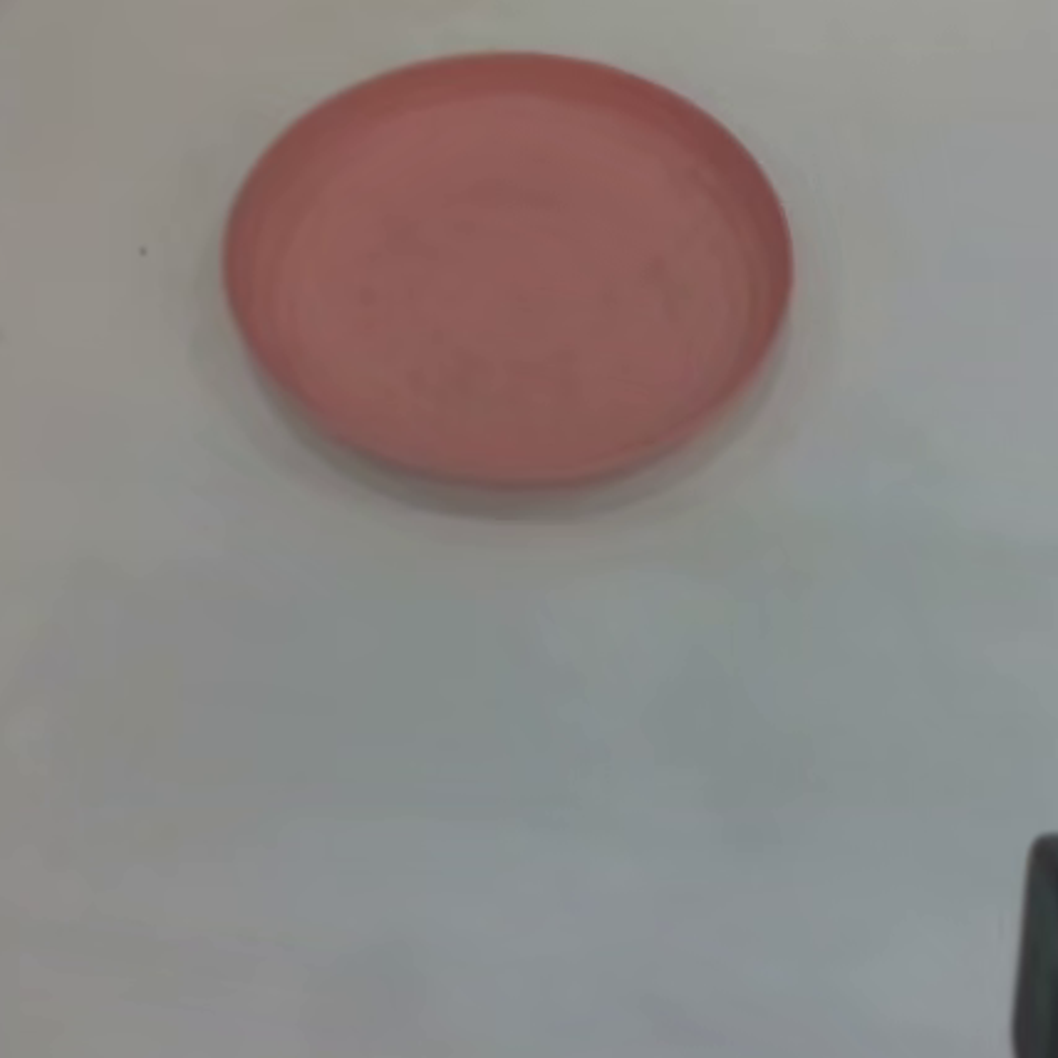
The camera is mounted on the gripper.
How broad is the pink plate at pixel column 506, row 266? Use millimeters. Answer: The pink plate at pixel column 506, row 266: about 206 mm.
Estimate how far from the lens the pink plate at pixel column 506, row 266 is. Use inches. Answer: Estimated at 22.1 in.
